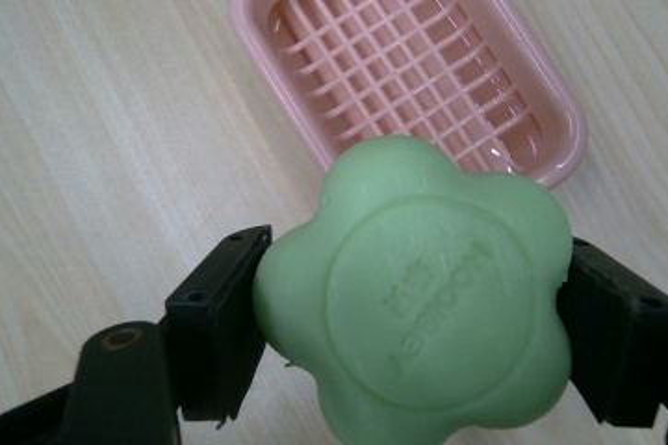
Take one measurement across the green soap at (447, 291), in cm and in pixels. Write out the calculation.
Actual size: about 5.7 cm
Opposite edges: (255, 291), (555, 291)
Apparent size = 555 - 255 = 300 px
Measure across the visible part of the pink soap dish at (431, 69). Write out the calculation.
Actual size: about 9.7 cm
Opposite edges: (277, 93), (570, 93)
Apparent size = 570 - 277 = 293 px
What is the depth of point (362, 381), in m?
0.070
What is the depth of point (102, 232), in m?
0.171
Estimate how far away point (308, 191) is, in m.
0.168
